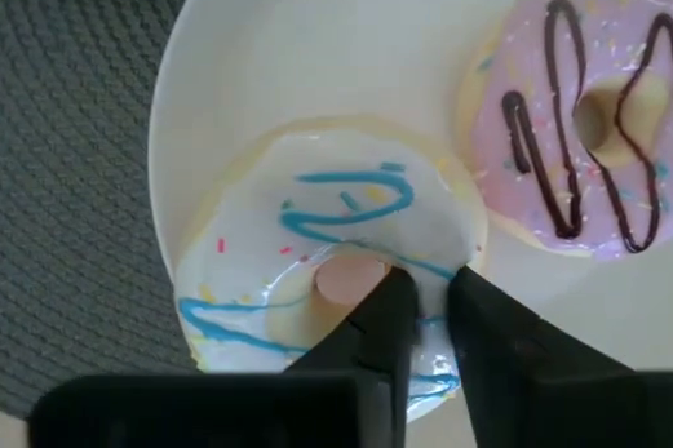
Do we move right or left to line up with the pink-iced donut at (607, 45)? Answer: Right
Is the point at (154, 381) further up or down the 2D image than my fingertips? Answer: Down
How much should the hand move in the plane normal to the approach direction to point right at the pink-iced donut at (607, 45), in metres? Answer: 0.046 metres to the right / 0.059 metres up
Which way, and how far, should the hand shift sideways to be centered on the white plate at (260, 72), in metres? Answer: 0.054 metres to the left
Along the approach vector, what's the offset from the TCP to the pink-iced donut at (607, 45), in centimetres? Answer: 2.6 centimetres
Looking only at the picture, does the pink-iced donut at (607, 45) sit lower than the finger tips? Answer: No
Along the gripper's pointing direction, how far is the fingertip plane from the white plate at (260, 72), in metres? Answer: 0.041 metres
